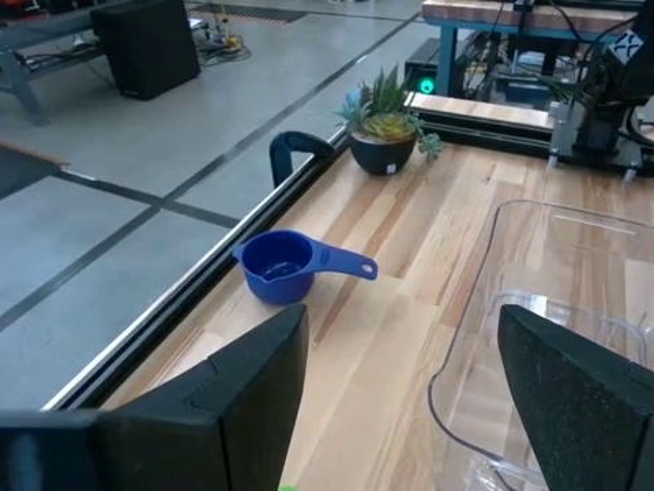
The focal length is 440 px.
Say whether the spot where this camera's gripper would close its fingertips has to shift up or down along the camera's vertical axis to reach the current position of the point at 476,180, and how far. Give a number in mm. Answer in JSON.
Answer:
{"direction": "up", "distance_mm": 113}

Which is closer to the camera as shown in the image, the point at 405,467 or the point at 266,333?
the point at 266,333

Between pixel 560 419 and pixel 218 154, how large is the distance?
9.050 feet

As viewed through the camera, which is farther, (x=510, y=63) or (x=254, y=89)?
(x=254, y=89)

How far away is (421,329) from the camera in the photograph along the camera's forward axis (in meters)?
0.421

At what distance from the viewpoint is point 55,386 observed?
147.2 cm

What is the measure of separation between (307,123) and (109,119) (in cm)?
138.1

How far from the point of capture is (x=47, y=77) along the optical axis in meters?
3.889

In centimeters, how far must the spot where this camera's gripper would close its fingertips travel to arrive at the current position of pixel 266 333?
3.9

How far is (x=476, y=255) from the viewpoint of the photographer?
1.632 feet

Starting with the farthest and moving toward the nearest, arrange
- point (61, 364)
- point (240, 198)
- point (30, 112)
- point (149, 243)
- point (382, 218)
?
point (30, 112)
point (240, 198)
point (149, 243)
point (61, 364)
point (382, 218)

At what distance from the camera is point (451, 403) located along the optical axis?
0.358 metres

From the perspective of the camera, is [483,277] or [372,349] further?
[483,277]

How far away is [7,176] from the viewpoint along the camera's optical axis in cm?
263.7

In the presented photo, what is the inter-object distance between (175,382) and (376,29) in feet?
17.290

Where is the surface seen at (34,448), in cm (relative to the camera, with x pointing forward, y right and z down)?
(3.8, -2.3, 1.6)

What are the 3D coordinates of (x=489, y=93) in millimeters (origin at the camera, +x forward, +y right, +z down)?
(2208, 841, -784)

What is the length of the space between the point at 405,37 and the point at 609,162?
4.392 meters

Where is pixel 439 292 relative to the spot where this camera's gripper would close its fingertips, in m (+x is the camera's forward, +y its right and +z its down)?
(0.349, 0.098, 0.030)

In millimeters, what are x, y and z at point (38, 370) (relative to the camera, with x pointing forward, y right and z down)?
(1532, -942, 411)

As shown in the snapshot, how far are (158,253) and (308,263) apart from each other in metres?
1.698

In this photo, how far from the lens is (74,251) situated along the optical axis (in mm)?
2045

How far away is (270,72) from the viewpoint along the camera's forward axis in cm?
378.6

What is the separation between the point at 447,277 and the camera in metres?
0.473

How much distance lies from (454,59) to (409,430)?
5.369ft

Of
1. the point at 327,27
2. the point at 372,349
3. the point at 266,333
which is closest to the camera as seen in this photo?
the point at 266,333

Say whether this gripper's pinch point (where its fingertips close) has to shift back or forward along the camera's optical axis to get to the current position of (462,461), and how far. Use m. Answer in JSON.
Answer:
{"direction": "forward", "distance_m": 0.213}
